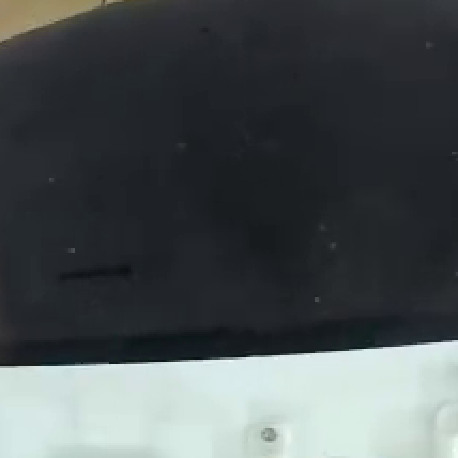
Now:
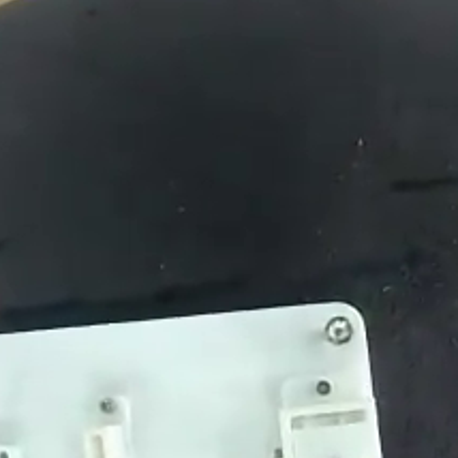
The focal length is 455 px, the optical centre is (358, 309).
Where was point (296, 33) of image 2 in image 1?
[420, 76]
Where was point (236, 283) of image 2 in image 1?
[388, 320]
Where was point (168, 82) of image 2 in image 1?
[300, 116]
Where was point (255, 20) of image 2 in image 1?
[379, 58]
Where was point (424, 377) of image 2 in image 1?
out of view
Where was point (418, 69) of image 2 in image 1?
out of view
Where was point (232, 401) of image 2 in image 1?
[390, 427]
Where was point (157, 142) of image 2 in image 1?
[298, 177]
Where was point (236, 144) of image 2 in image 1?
[378, 186]
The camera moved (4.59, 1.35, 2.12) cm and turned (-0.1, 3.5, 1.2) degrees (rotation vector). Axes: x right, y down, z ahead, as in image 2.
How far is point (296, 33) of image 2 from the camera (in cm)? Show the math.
Match in image 1: (420, 76)
Lens distortion: too large to triangulate
Estimated depth ~ 18.7 cm
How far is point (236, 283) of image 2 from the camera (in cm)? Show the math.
Match in image 1: (388, 320)
Lens distortion: small
Corrected for the turn = (388, 320) rotated by (0.1, -3.5, -1.2) degrees = (360, 319)
Disparity in x = 360 - 236 = 124 px
Pixels from centre = 360 - 358 = 2 px
Depth = (focal length * move right - pixels from centre * move ahead) / disparity = (455 * 4.59 - 2 * 2.12) / 124 = (2088.45 - 4.24) / 124 = 2084.21 / 124 = 16.8 cm
